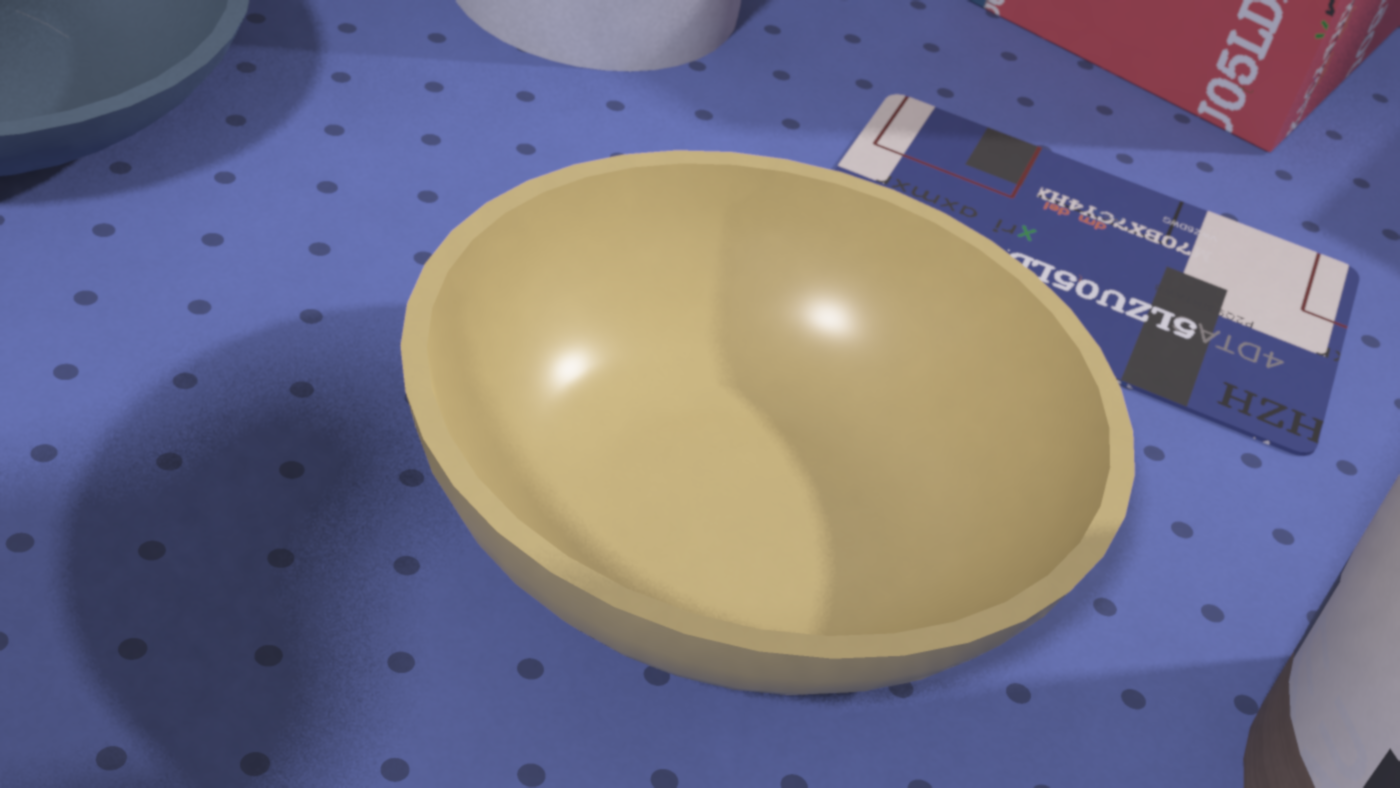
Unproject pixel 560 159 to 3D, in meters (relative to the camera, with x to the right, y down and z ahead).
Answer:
(-0.022, -0.038, 0.293)

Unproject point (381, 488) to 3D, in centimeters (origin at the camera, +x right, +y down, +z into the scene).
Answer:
(-4.1, 1.2, 23.3)

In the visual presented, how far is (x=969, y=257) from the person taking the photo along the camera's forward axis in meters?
0.248

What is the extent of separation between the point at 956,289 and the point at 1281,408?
0.202 feet

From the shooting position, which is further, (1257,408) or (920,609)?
(1257,408)

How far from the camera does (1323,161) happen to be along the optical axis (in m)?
0.334

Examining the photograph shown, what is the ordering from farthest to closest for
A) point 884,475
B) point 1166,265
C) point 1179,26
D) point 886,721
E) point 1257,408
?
point 1179,26, point 1166,265, point 1257,408, point 884,475, point 886,721

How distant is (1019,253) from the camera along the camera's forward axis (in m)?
0.295

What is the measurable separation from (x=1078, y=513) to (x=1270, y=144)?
0.139 meters

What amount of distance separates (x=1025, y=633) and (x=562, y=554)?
71mm

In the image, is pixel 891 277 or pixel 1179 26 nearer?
pixel 891 277

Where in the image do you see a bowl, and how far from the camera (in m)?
[763, 419], 0.250 m

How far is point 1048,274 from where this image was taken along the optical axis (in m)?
0.292

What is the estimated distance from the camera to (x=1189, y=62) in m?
0.333

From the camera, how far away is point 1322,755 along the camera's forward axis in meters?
0.203

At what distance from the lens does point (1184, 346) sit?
28.4 centimetres

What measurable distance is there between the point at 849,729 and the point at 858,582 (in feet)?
0.067

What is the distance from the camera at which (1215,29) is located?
1.072 feet
